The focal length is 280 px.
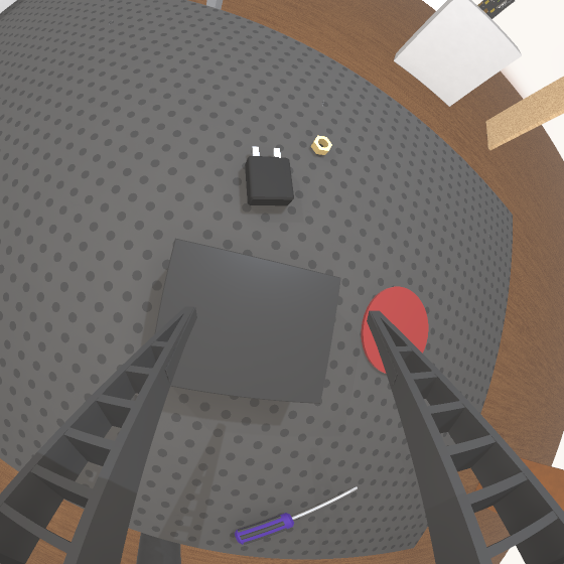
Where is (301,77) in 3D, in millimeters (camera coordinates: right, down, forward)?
(26, -268, 300)

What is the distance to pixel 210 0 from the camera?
2.615ft

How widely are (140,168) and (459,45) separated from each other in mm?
2031

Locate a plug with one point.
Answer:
(268,179)

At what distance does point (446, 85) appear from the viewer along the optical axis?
1388 mm

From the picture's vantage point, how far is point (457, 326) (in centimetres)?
33.1

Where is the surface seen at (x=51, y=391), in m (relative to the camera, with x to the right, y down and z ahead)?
(-0.211, 0.100, 0.183)

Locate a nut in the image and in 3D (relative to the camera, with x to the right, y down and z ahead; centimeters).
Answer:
(321, 142), at (4.5, -15.8, 29.0)

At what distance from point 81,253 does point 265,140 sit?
0.215m

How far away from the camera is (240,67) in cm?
27.5

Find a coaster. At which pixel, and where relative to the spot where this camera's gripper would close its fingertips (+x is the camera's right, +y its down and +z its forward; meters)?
(401, 315), offset (0.134, 0.024, 0.177)

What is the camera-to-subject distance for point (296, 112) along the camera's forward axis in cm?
28.9

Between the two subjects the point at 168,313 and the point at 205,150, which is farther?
the point at 205,150

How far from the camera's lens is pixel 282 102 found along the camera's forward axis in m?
0.285

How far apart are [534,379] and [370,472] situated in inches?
97.60

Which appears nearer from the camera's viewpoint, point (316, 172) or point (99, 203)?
point (99, 203)

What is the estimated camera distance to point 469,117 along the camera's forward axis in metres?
1.633

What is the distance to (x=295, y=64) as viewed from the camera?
300 millimetres

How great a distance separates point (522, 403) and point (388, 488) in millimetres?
2256

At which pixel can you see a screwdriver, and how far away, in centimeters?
(275, 524), 21.4 centimeters

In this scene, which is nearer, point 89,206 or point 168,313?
point 168,313
